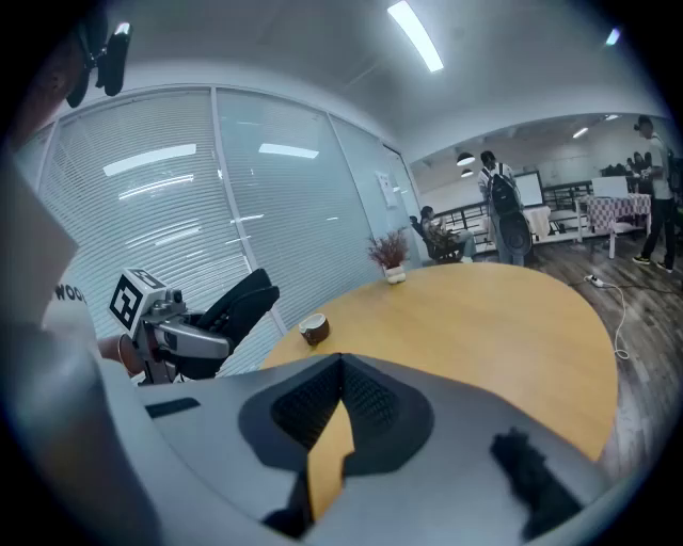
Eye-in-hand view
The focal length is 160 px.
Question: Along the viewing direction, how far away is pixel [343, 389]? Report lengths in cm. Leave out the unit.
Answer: 9.7

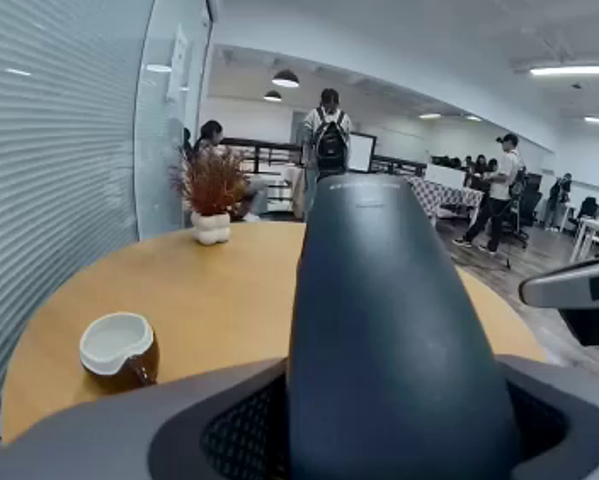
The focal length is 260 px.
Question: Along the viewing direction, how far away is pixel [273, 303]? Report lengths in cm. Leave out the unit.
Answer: 50.0

